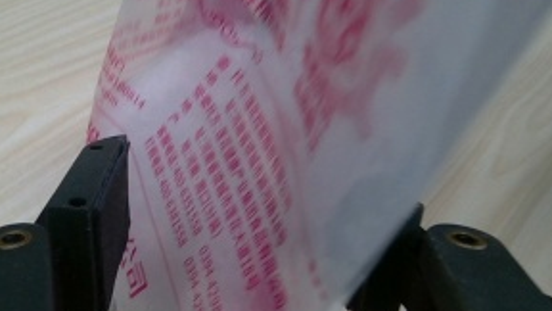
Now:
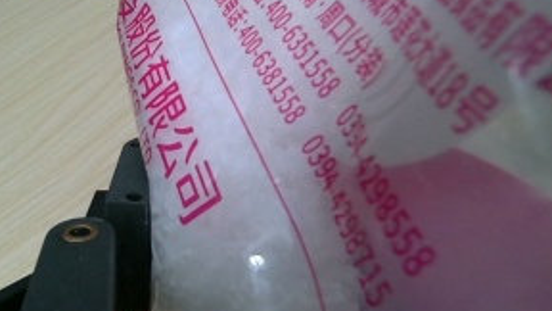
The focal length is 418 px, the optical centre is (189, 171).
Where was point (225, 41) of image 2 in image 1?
moved
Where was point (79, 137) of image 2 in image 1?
out of view
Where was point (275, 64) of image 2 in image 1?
moved
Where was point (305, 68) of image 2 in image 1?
moved
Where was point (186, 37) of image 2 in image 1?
moved
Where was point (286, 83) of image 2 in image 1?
moved
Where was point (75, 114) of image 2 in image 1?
out of view
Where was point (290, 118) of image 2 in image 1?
moved
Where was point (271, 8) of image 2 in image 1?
moved
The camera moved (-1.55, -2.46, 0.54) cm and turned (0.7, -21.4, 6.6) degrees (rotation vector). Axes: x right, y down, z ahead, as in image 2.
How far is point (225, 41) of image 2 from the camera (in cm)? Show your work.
Match in image 1: it moved, so can't triangulate
Estimated depth ≈ 6.5 cm
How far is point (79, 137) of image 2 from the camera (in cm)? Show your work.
Match in image 1: out of view, so can't triangulate
Estimated depth ≈ 26.1 cm
